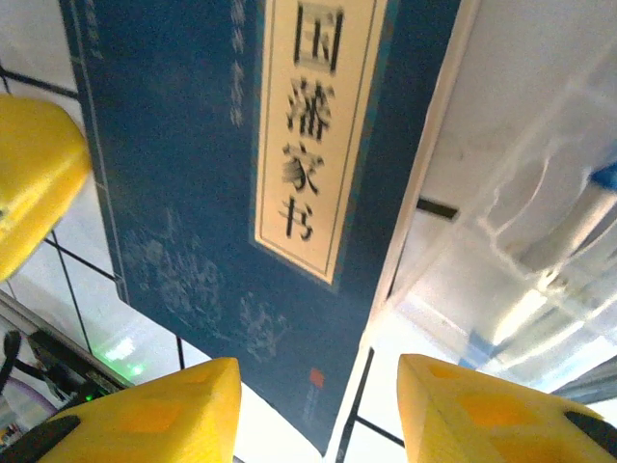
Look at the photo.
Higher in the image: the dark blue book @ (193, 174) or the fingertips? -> The dark blue book @ (193, 174) is higher in the image.
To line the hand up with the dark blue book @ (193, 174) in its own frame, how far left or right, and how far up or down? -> It's 1.6 in to the left and 1.4 in up in the gripper's frame.
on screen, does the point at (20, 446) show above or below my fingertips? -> The point at (20, 446) appears below the fingertips in the image.
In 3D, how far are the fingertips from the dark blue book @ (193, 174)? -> My estimate: 2.9 in.
